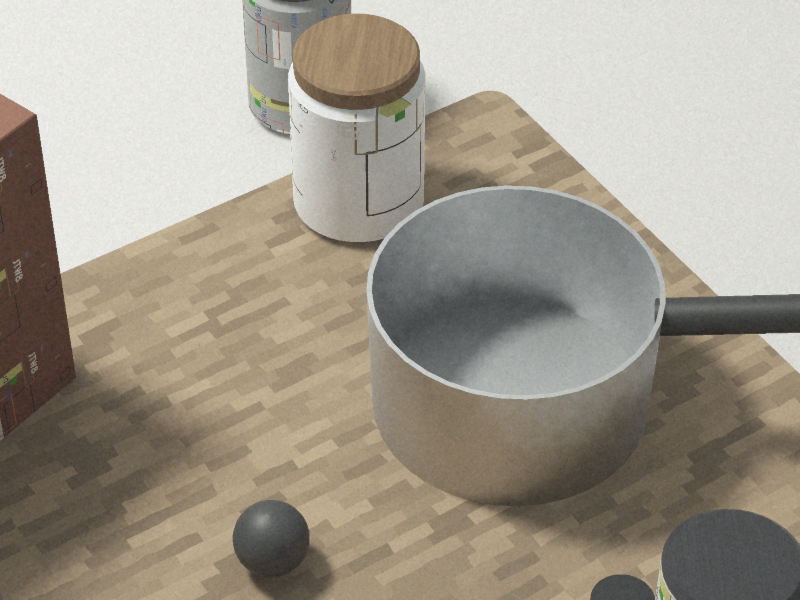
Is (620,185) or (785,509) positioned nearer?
(785,509)

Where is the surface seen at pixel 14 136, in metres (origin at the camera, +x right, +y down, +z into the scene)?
(-0.206, -0.087, 1.222)

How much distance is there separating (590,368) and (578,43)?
1.025 ft

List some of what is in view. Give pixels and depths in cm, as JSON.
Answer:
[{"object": "ball", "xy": [271, 538], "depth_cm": 124.7}, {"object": "jar", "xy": [357, 126], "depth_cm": 138.3}]

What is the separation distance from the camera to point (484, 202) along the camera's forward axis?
136.3 cm

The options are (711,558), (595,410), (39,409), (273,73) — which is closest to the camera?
(711,558)

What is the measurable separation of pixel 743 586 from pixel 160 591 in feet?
1.09

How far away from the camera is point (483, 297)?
55.85 inches

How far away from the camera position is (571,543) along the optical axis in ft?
4.24

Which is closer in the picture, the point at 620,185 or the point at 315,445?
the point at 315,445

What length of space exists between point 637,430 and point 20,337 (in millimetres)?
360

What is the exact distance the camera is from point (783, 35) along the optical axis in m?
1.61

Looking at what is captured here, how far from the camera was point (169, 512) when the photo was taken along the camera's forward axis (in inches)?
51.50

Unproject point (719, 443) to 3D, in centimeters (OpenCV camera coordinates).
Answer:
(18.8, 8.4, 134.5)

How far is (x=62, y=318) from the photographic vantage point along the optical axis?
1.34m

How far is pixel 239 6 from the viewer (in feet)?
5.35

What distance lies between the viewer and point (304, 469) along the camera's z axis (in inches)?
52.38

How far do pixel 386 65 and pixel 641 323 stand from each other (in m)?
0.22
